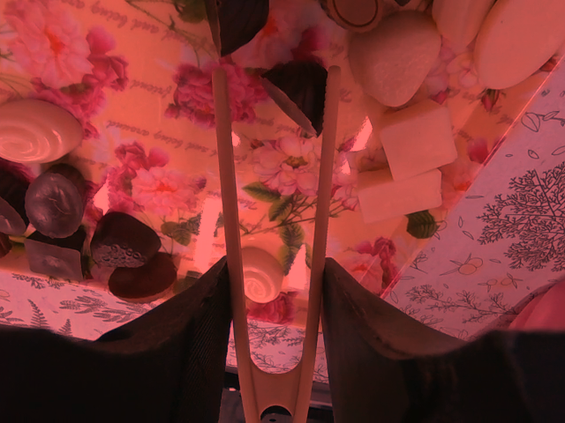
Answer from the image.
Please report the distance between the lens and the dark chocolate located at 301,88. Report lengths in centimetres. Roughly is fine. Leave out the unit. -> 14
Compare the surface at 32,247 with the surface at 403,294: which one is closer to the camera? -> surface at 32,247
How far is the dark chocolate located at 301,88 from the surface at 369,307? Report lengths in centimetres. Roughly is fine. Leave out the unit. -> 8
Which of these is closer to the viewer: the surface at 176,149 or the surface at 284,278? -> surface at 176,149
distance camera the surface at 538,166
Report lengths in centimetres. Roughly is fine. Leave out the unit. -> 18
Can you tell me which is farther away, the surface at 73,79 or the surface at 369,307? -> surface at 73,79
